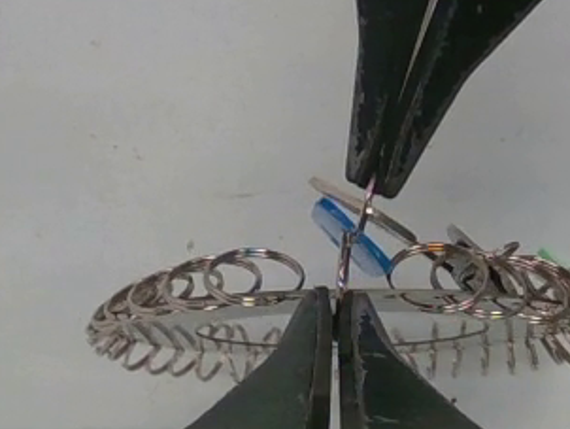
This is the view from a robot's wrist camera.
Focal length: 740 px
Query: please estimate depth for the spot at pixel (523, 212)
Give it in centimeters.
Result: 32.1 centimeters.
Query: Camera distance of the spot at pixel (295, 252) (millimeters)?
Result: 350 millimeters.
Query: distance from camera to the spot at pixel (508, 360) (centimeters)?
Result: 30.3 centimeters.
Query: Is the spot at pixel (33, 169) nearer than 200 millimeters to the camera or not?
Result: No.
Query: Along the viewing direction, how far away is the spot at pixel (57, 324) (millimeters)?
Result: 380 millimeters.
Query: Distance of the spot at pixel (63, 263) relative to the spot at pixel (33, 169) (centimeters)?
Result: 5.9 centimeters.
